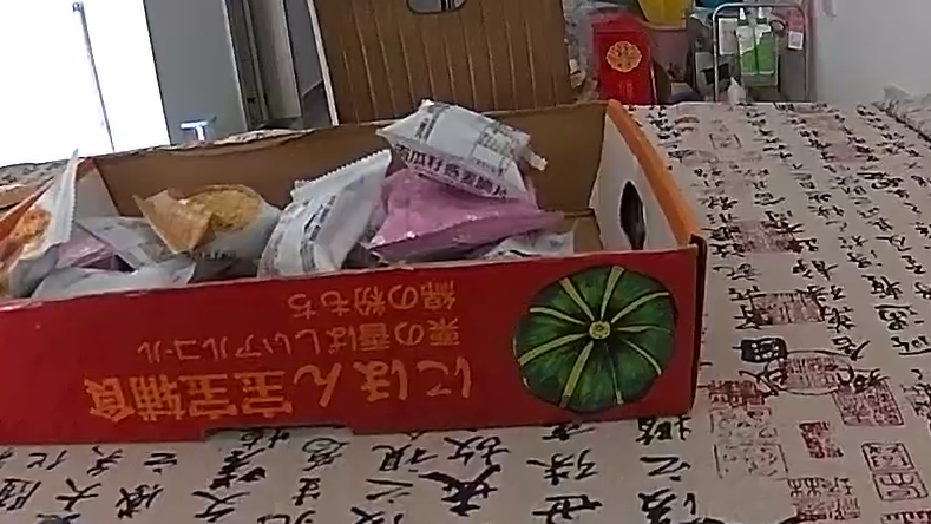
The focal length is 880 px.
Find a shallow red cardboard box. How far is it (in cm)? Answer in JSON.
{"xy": [513, 341], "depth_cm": 30.2}
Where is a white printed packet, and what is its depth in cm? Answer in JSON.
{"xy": [454, 144], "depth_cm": 33.2}
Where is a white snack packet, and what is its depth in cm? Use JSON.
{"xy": [329, 213], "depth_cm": 35.2}
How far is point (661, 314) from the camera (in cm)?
29.2
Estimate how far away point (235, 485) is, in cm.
31.1
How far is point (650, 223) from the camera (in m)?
0.354
